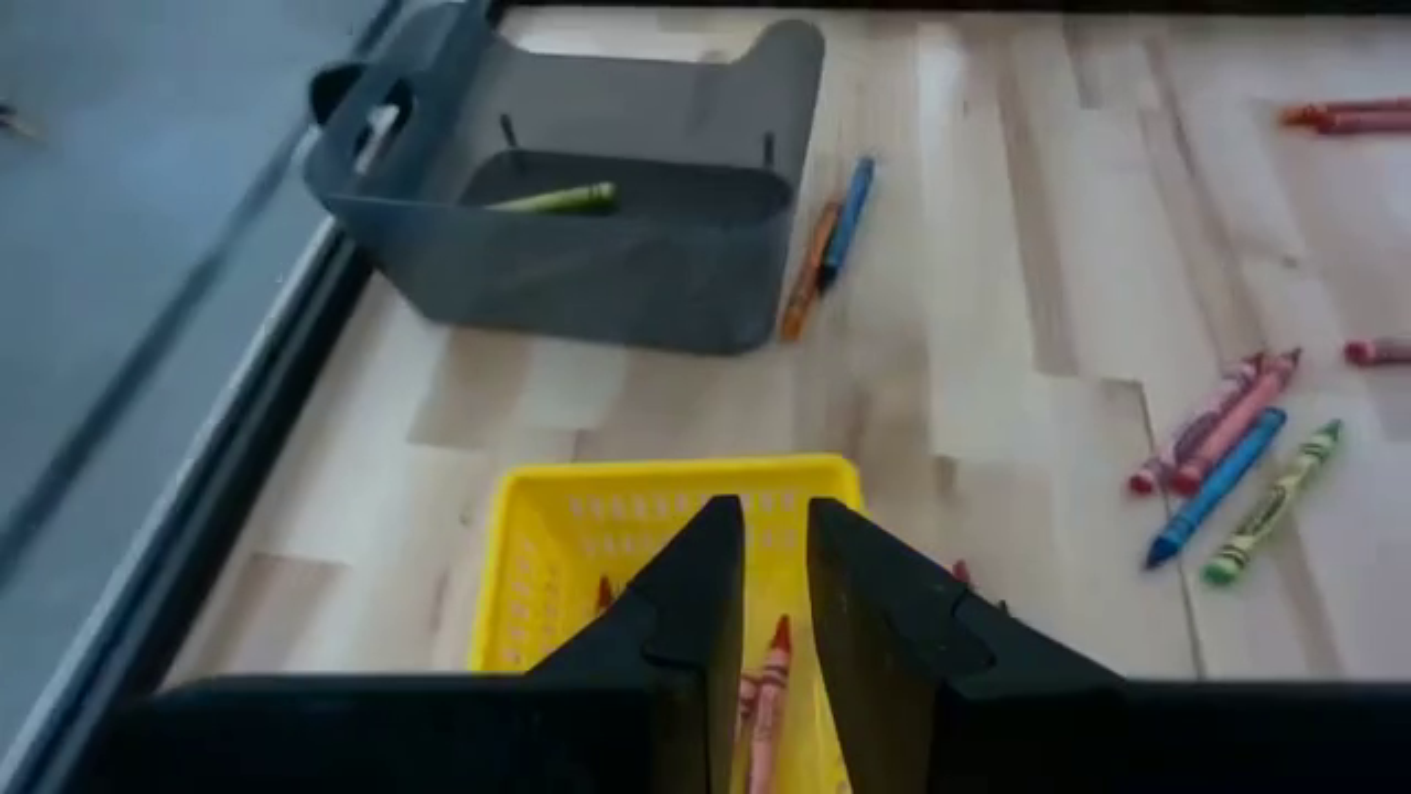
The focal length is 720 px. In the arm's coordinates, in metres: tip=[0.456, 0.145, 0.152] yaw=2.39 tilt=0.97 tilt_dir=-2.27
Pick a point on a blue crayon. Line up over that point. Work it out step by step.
Blue crayon: pixel (849, 217)
Where the gripper would land: (783, 727)
Gap right in the image ≈ 0.046 m
Gap up in the image ≈ 0.228 m
Image right, in the arm's axes = (cos(yaw), sin(yaw)) = (cos(2.39), sin(2.39)) = (-0.731, 0.683)
Image up, in the arm's axes = (-sin(yaw), cos(yaw)) = (-0.683, -0.731)
Move = gap right * image right + gap up * image up = 0.046 * (-0.731, 0.683) + 0.228 * (-0.683, -0.731) = (-0.189, -0.135) m
Target = tip + move = (0.456, 0.145) + (-0.189, -0.135) = (0.267, 0.010) m
Distance to move = sqrt((-0.189)^2 + (-0.135)^2) = 0.232 m
Lined up to begin with (within 0.02 m)? 0.232 >= 0.02, so no
